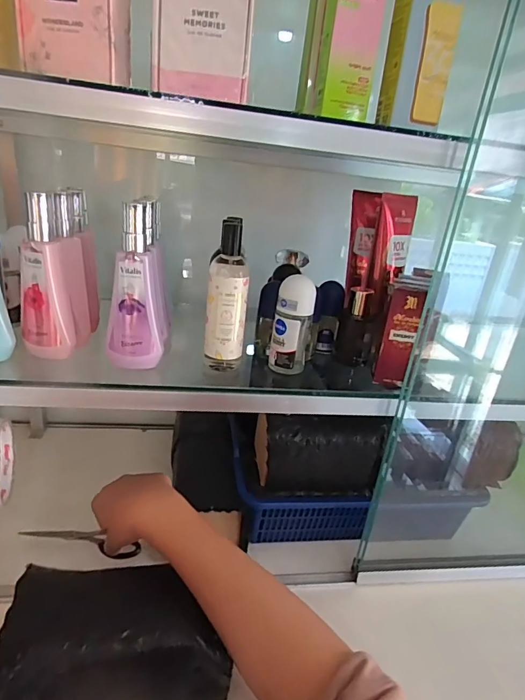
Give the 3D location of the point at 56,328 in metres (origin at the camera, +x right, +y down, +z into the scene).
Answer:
(-0.205, -0.021, 0.416)

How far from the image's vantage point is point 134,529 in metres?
0.40

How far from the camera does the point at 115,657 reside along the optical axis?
0.33 meters

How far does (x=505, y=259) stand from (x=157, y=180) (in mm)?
1879

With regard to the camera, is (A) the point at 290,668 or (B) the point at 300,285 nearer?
(A) the point at 290,668

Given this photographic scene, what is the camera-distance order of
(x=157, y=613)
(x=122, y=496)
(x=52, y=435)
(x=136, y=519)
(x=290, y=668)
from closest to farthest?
(x=290, y=668) < (x=157, y=613) < (x=136, y=519) < (x=122, y=496) < (x=52, y=435)

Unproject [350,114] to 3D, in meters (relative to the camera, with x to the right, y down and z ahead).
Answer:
(0.073, -0.194, 0.345)

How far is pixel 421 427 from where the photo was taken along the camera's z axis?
52.07 inches

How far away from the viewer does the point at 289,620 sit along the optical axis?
0.34 metres

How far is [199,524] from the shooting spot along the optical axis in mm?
396

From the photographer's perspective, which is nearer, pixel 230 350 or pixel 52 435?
pixel 230 350

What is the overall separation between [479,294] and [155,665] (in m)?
2.32

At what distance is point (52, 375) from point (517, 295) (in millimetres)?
2016

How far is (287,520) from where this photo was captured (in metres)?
0.53

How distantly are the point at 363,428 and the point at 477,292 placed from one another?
81.39 inches

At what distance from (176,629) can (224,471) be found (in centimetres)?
20.3

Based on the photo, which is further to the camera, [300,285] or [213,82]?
[300,285]

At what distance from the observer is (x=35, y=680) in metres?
0.32

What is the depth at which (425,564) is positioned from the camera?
537mm

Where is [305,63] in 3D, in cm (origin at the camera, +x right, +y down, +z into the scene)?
(4.5, -30.3, 44.3)

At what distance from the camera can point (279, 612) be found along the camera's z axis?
34.6cm

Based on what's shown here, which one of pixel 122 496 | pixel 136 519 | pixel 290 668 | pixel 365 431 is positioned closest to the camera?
pixel 290 668

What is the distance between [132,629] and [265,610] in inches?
4.32
